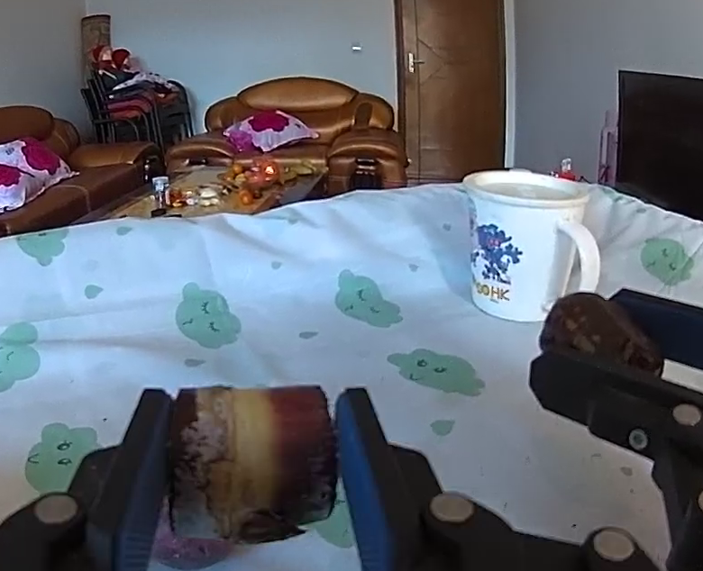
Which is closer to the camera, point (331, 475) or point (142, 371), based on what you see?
point (331, 475)

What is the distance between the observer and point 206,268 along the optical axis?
0.410m

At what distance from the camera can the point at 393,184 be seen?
3.332m

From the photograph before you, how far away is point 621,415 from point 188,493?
0.323 ft

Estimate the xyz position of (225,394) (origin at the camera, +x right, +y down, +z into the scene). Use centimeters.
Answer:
(-2.7, 2.4, 11.8)

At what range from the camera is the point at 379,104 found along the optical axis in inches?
148.89

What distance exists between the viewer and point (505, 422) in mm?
285

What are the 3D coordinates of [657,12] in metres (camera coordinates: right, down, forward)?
(1.381, -1.131, 1.906)

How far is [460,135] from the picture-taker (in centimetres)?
427.9

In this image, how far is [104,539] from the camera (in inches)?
2.70

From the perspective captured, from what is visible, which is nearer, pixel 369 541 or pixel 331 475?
pixel 369 541

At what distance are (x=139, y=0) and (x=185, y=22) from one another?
47.6 cm

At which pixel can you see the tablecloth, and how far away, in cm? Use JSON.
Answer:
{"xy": [108, 342], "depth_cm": 34.4}

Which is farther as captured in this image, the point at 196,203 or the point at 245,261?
the point at 196,203

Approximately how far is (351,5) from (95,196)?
2527mm

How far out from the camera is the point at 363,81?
4.105 metres

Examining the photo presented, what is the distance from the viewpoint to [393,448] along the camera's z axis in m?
0.100

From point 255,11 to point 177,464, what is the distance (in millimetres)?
4444
